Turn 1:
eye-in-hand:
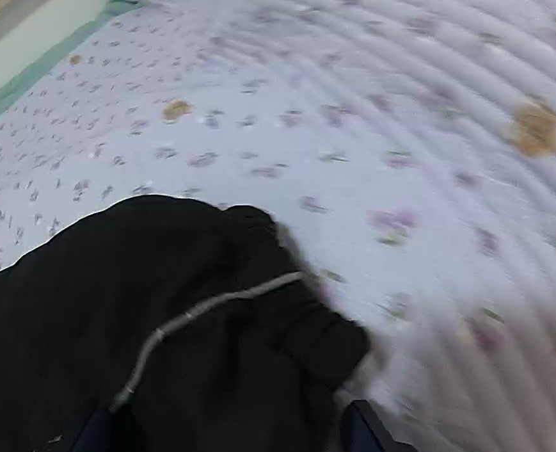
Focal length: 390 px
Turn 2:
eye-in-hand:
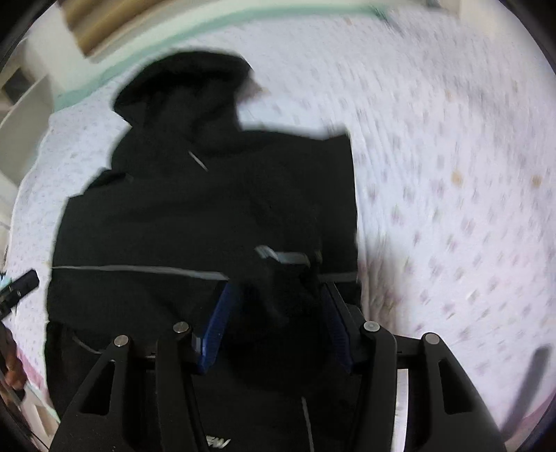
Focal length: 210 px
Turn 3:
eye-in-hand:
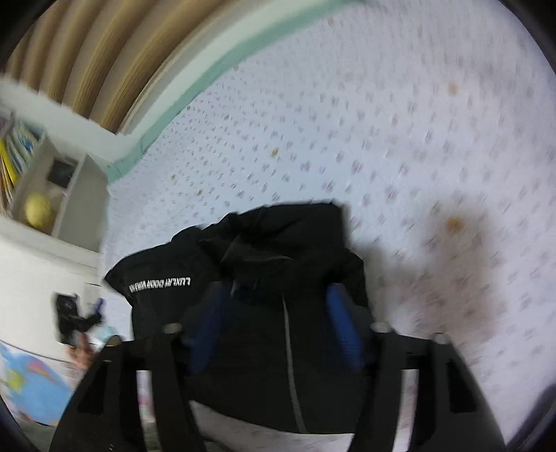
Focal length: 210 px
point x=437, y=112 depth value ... 20.9 cm
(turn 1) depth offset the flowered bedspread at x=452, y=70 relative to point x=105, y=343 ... 3.0 cm
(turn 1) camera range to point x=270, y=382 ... 10.6 cm
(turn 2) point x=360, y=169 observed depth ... 20.8 cm
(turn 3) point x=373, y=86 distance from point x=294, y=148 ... 19.3 cm
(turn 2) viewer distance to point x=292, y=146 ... 21.1 cm
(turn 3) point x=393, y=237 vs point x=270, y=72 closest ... Point x=393, y=237
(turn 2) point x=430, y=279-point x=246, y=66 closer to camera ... Point x=430, y=279
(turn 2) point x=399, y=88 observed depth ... 24.5 cm
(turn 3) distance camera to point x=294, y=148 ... 36.0 cm
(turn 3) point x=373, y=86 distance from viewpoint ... 28.6 cm
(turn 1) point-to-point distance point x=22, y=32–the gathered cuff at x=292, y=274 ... 81.4 cm
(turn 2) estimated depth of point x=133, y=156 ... 24.8 cm
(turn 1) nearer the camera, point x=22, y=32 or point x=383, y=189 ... Point x=383, y=189
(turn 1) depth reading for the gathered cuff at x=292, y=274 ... 12.6 cm
